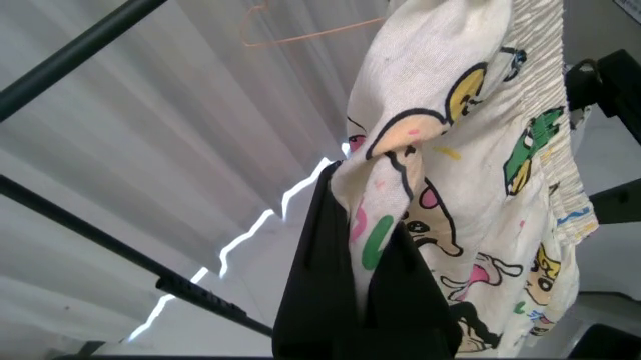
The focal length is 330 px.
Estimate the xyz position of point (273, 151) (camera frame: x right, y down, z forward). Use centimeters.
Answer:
(-21.8, -15.0, 158.0)

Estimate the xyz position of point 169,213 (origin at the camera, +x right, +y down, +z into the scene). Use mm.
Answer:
(-648, 135, 1406)

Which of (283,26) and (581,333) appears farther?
(283,26)

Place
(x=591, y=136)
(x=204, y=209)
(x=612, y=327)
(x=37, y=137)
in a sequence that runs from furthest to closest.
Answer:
(x=204, y=209) → (x=591, y=136) → (x=37, y=137) → (x=612, y=327)

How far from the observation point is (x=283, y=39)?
1.28 metres

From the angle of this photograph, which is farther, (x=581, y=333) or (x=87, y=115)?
(x=87, y=115)

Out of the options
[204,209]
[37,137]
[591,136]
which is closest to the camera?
[37,137]

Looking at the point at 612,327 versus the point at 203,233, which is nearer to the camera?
the point at 612,327

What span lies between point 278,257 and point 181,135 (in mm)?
666

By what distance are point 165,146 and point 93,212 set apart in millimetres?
367

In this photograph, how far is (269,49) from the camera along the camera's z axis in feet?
4.20

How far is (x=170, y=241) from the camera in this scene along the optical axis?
1484mm

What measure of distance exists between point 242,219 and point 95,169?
2.302 feet

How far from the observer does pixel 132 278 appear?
1.49 meters

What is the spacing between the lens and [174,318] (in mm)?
1492

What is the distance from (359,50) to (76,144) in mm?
1189

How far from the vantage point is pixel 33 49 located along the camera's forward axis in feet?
2.98

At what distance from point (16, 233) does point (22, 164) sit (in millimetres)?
275

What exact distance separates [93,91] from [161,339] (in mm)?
1086

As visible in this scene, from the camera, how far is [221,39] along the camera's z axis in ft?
3.86

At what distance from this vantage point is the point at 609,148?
1.16m

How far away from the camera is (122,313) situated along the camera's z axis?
1494mm

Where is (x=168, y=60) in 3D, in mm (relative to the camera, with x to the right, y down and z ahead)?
(-520, -423, 1115)
